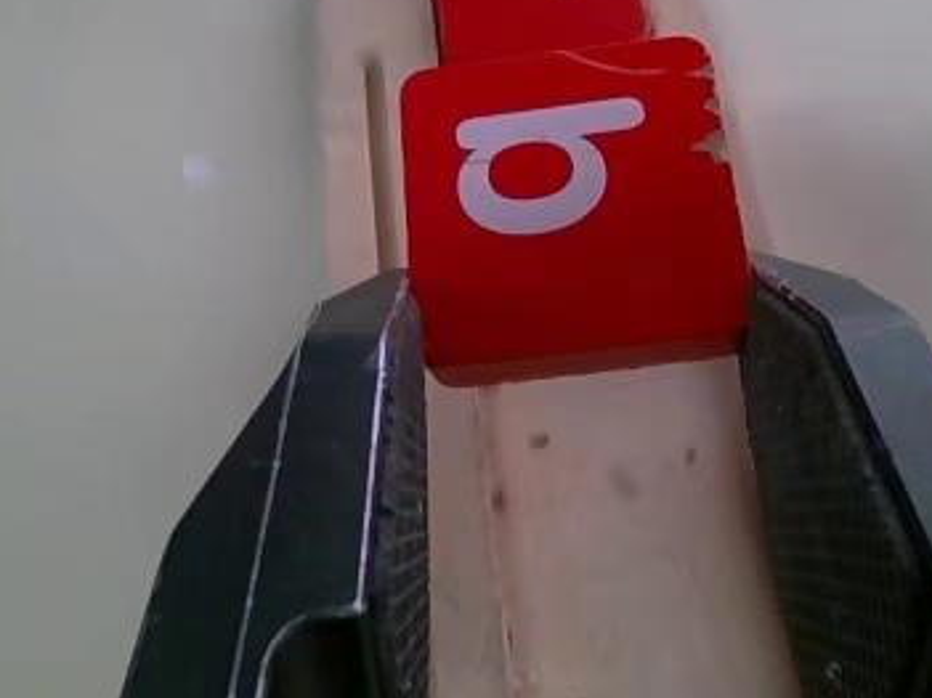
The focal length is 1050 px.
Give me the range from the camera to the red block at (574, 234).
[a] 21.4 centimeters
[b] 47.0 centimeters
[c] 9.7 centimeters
c
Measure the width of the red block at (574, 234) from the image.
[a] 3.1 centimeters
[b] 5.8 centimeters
a
